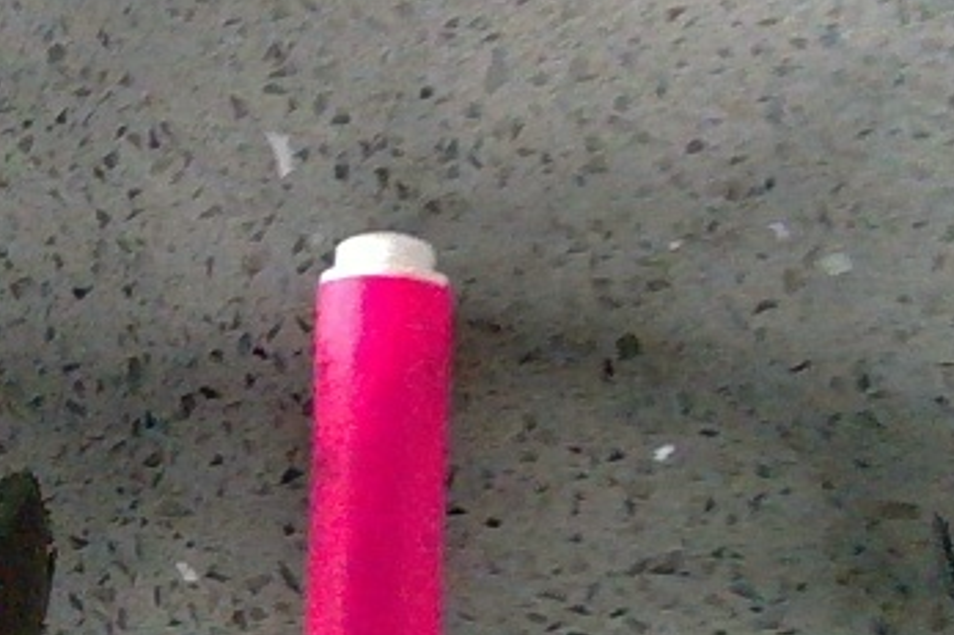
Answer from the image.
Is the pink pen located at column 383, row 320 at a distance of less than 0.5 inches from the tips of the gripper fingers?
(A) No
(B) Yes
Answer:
A
